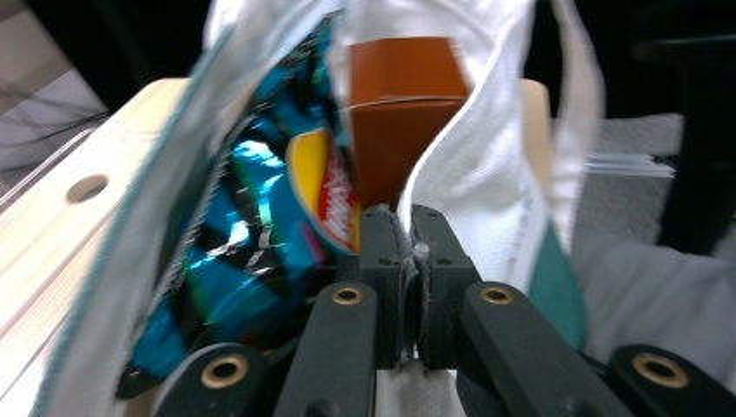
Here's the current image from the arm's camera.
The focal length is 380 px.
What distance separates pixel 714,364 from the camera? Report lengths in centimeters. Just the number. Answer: 24.0
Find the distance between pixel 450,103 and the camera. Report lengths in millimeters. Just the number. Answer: 129
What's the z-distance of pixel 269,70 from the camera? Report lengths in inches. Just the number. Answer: 6.4
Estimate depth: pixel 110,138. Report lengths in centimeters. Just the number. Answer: 51.6
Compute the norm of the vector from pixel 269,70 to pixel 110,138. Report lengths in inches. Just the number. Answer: 18.7
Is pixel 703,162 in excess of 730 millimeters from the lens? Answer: Nope
